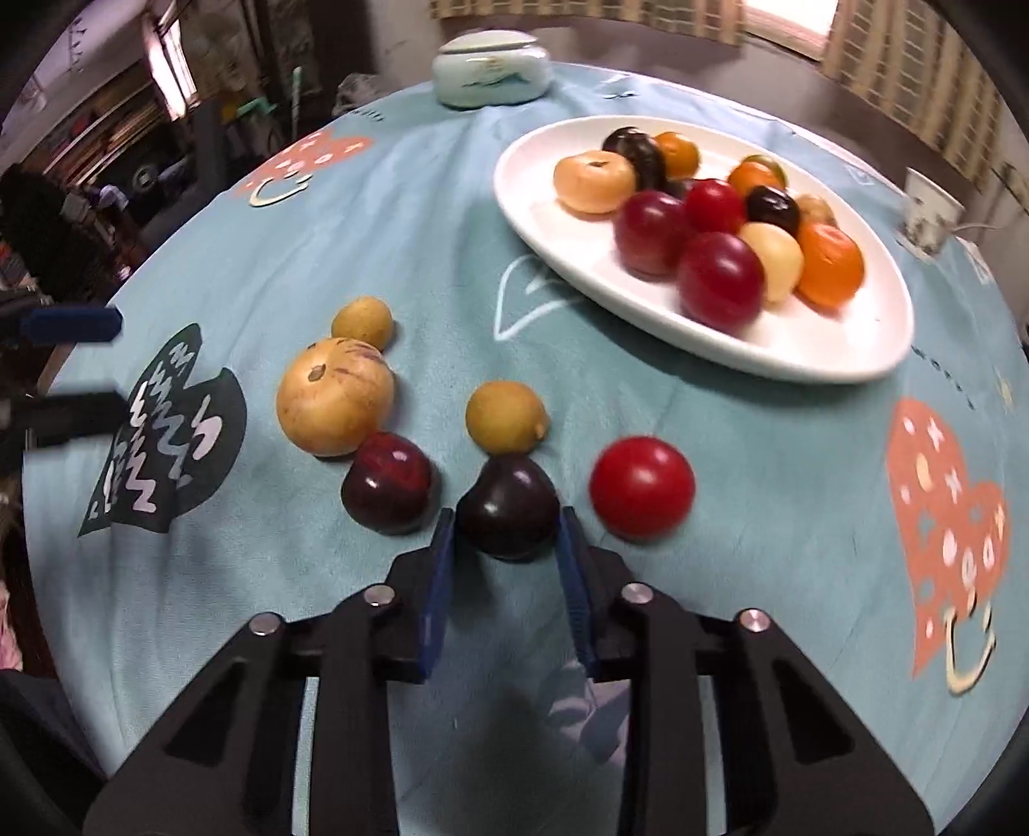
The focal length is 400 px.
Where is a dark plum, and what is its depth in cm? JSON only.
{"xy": [507, 505], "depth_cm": 10.8}
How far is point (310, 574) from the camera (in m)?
0.118
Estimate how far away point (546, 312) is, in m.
0.157
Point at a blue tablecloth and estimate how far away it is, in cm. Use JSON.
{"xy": [385, 213], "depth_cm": 21.8}
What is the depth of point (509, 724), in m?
0.093
